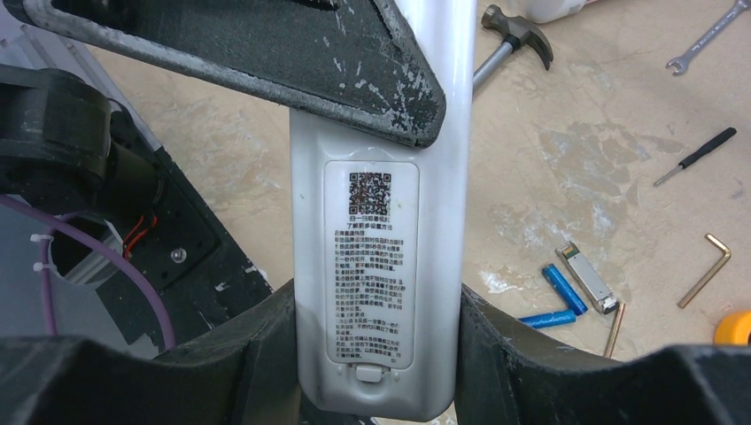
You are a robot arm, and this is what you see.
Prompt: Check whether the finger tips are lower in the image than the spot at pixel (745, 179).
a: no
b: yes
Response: b

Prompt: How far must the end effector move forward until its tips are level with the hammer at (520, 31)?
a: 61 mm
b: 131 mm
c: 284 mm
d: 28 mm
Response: c

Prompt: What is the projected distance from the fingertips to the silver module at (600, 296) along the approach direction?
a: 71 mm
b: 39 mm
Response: a

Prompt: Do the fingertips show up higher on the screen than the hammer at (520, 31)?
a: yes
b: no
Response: b

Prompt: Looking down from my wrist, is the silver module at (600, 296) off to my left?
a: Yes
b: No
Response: b

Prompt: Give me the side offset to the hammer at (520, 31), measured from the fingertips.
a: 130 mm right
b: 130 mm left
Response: a

